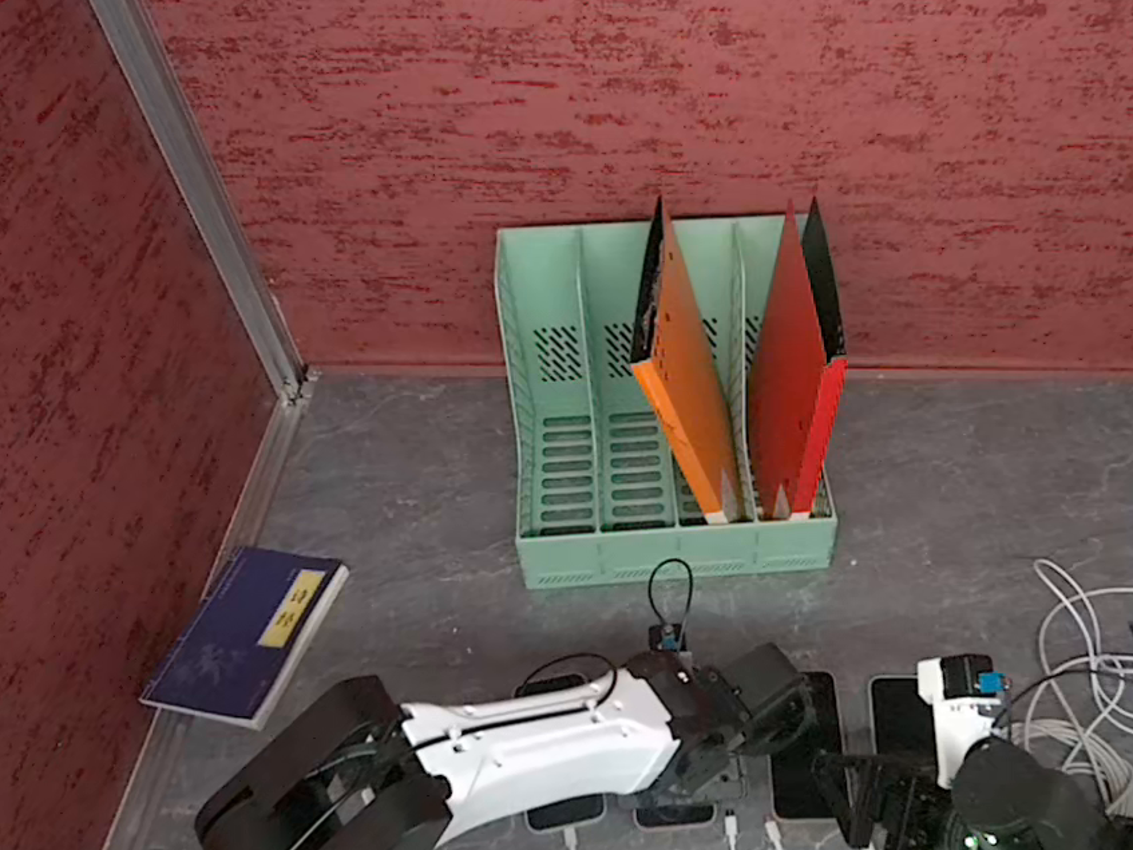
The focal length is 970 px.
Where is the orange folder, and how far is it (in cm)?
(672, 362), 85.8 cm
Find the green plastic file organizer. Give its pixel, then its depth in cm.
(601, 494), 111.3 cm
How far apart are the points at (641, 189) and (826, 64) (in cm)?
23.6
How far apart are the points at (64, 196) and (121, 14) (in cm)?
18.9
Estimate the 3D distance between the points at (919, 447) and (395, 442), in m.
0.629
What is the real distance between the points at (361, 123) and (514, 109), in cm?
16.2
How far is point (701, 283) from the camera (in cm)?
105.9
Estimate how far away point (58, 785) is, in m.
0.842
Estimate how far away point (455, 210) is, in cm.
108.5
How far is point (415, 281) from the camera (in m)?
1.165
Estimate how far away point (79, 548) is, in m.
0.860
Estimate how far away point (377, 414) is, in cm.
119.4
